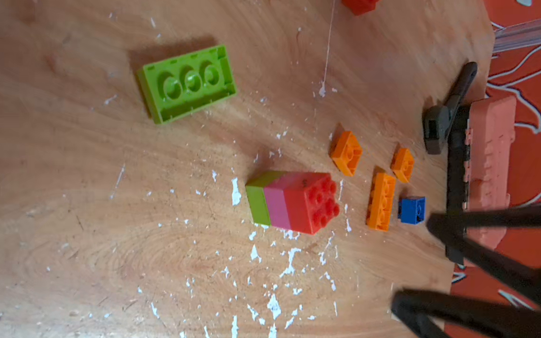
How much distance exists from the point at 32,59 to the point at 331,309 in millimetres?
341

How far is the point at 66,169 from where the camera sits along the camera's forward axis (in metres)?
0.16

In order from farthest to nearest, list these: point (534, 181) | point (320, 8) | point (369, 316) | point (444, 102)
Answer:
point (534, 181) → point (444, 102) → point (369, 316) → point (320, 8)

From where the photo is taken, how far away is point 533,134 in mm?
785

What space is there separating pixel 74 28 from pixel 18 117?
0.05 meters

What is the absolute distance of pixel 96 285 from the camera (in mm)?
166

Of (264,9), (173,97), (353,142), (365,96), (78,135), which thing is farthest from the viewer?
(365,96)

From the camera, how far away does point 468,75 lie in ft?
2.07

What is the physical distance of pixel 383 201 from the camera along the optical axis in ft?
1.34

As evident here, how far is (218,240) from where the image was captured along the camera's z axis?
23.5cm

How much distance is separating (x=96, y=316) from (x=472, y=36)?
751 mm

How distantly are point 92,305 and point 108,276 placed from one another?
0.69 inches

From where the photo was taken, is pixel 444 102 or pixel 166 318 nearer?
pixel 166 318

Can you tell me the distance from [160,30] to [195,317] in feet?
0.60

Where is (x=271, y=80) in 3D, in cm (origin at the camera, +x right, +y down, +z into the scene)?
(-0.2, -6.7, 27.4)

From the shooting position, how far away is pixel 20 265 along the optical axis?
13.8cm

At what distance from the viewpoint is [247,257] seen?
0.26 metres

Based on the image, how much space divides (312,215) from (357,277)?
8.31 inches

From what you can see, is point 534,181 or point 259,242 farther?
point 534,181

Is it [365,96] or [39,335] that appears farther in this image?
[365,96]

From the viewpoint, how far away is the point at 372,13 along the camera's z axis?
394 millimetres

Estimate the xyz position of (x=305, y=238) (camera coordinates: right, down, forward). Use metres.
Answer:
(0.032, 0.065, 0.315)

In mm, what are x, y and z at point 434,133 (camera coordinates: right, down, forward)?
(237, -45, 527)
